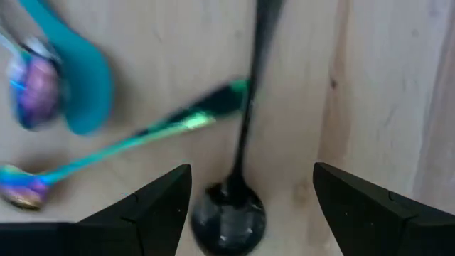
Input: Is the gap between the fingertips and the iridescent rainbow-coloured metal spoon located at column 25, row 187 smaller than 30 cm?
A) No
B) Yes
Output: B) Yes
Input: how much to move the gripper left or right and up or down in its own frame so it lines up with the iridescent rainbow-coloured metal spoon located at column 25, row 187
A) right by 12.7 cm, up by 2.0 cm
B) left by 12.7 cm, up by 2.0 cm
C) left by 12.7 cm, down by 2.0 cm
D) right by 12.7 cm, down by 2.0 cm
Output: C) left by 12.7 cm, down by 2.0 cm
